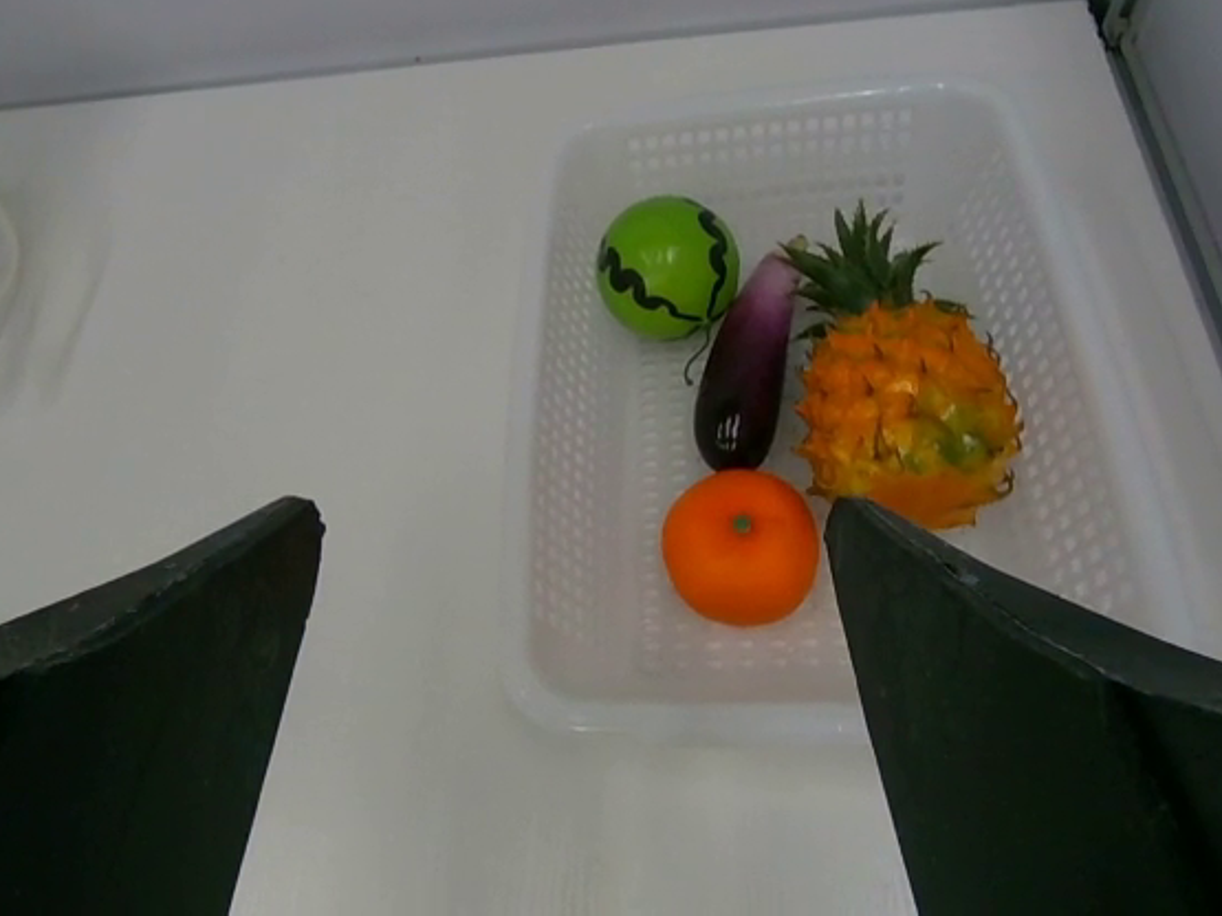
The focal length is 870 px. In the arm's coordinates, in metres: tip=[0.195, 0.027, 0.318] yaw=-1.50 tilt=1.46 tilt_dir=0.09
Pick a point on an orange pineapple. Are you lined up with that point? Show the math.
Orange pineapple: pixel (908, 408)
Going straight down, the gripper lands at: (689, 795)
Offset right in the picture ≈ 0.111 m
Offset up in the picture ≈ 0.136 m
Picture right, in the arm's axes = (cos(yaw), sin(yaw)) = (cos(-1.50), sin(-1.50)) = (0.071, -0.997)
Picture up, in the arm's axes = (-sin(yaw), cos(yaw)) = (0.997, 0.071)
Move = offset right * picture right + offset up * picture up = 0.111 * (0.071, -0.997) + 0.136 * (0.997, 0.071) = (0.143, -0.101) m
Target = tip + move = (0.195, 0.027) + (0.143, -0.101) = (0.338, -0.074) m
Distance to move = sqrt(0.143^2 + (-0.101)^2) = 0.175 m
Lined up (within 0.02 m)? 0.175 >= 0.02, so no
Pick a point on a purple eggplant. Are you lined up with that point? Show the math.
Purple eggplant: pixel (740, 386)
Going straight down, the gripper lands at: (689, 795)
Offset right in the picture ≈ 0.043 m
Offset up in the picture ≈ 0.189 m
Picture right, in the arm's axes = (cos(yaw), sin(yaw)) = (cos(-1.50), sin(-1.50)) = (0.071, -0.997)
Picture up, in the arm's axes = (-sin(yaw), cos(yaw)) = (0.997, 0.071)
Move = offset right * picture right + offset up * picture up = 0.043 * (0.071, -0.997) + 0.189 * (0.997, 0.071) = (0.191, -0.029) m
Target = tip + move = (0.195, 0.027) + (0.191, -0.029) = (0.386, -0.002) m
Distance to move = sqrt(0.191^2 + (-0.029)^2) = 0.193 m
Lined up (within 0.02 m)? 0.193 >= 0.02, so no
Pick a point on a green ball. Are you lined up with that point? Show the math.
Green ball: pixel (668, 254)
Going straight down, the gripper lands at: (689, 795)
Offset right in the picture ≈ 0.010 m, after correcting for the viewing angle (in raw pixels, the point is left of the landing spot)
Offset up in the picture ≈ 0.257 m
Picture right, in the arm's axes = (cos(yaw), sin(yaw)) = (cos(-1.50), sin(-1.50)) = (0.071, -0.997)
Picture up, in the arm's axes = (-sin(yaw), cos(yaw)) = (0.997, 0.071)
Move = offset right * picture right + offset up * picture up = 0.010 * (0.071, -0.997) + 0.257 * (0.997, 0.071) = (0.257, 0.008) m
Target = tip + move = (0.195, 0.027) + (0.257, 0.008) = (0.452, 0.035) m
Distance to move = sqrt(0.257^2 + 0.008^2) = 0.257 m
Lined up (within 0.02 m)? 0.257 >= 0.02, so no
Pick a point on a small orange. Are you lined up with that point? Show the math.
Small orange: pixel (740, 551)
Going straight down, the gripper lands at: (689, 795)
Offset right in the picture ≈ 0.034 m
Offset up in the picture ≈ 0.095 m
Picture right, in the arm's axes = (cos(yaw), sin(yaw)) = (cos(-1.50), sin(-1.50)) = (0.071, -0.997)
Picture up, in the arm's axes = (-sin(yaw), cos(yaw)) = (0.997, 0.071)
Move = offset right * picture right + offset up * picture up = 0.034 * (0.071, -0.997) + 0.095 * (0.997, 0.071) = (0.097, -0.027) m
Target = tip + move = (0.195, 0.027) + (0.097, -0.027) = (0.292, 0.000) m
Distance to move = sqrt(0.097^2 + (-0.027)^2) = 0.101 m
Lined up (within 0.02 m)? 0.101 >= 0.02, so no
